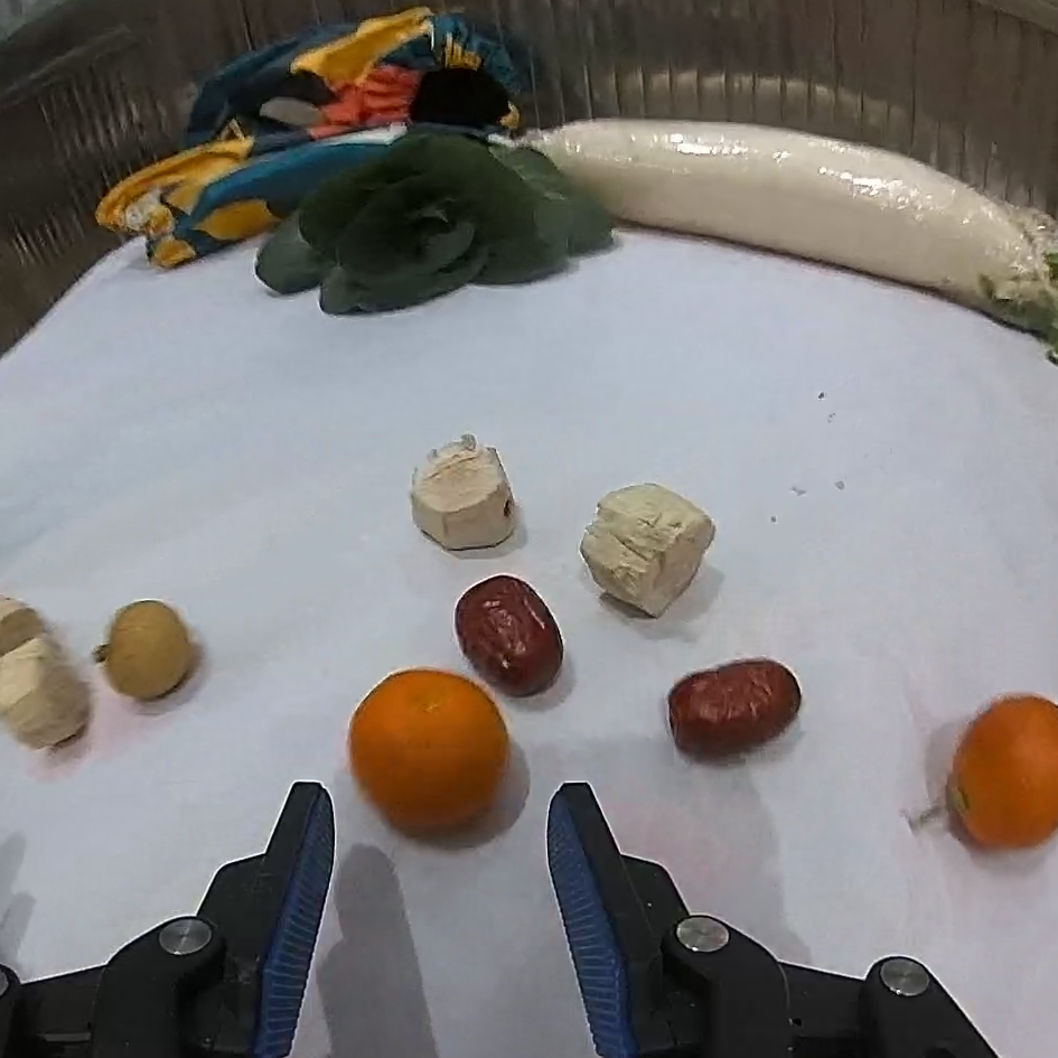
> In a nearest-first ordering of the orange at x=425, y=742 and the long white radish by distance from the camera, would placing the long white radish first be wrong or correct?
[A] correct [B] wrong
[B] wrong
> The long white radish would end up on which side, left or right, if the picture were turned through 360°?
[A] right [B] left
[A] right
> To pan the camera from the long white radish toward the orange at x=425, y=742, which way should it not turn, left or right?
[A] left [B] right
[B] right
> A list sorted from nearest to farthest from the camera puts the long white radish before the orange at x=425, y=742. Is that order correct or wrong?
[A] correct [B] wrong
[B] wrong
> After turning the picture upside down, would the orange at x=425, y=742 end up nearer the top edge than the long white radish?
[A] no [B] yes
[B] yes
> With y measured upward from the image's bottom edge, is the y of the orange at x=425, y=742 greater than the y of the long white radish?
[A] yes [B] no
[B] no
